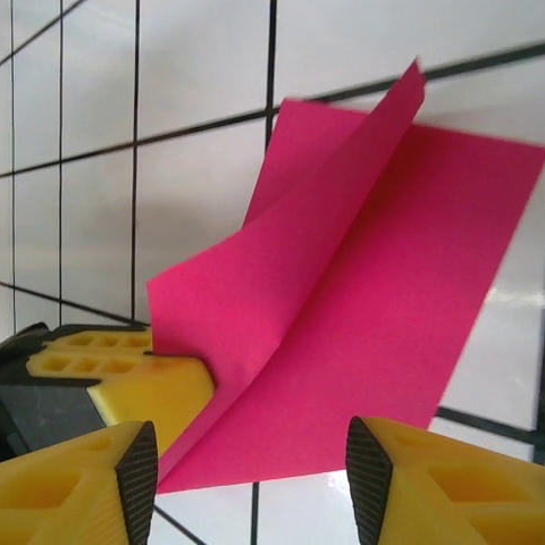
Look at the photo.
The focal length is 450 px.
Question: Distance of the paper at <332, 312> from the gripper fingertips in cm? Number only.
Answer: 7.1

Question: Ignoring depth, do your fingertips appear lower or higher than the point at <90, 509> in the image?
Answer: higher

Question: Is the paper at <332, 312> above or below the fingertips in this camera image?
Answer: above

